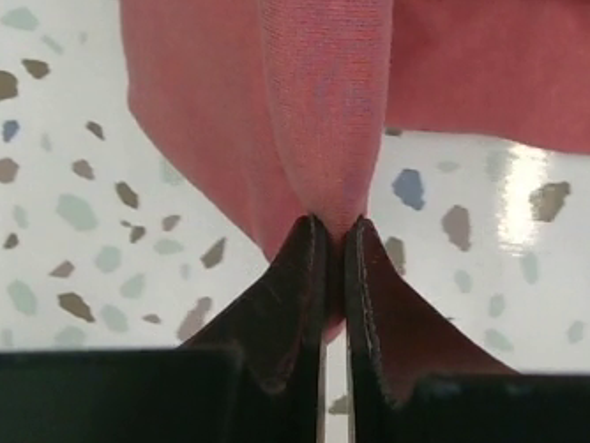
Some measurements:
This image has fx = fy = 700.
Tell me the depth offset from the surface at column 262, row 170 to the surface at column 60, row 82. Reply in plain English.
Along the optical axis, the surface at column 60, row 82 is offset behind the surface at column 262, row 170 by 14.2 centimeters.
